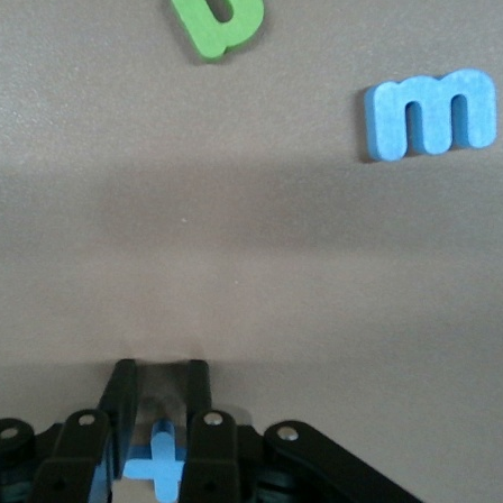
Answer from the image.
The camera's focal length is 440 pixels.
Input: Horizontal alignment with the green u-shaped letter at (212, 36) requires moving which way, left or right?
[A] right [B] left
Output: A
